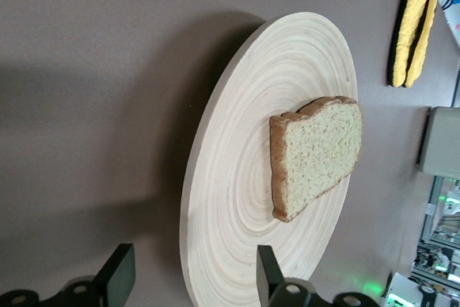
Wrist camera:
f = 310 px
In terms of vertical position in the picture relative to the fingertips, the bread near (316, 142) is further up.
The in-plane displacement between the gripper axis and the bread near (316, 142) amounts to 0.119 meters right and 0.060 meters up.
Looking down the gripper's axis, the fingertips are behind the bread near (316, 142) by 0.168 meters.
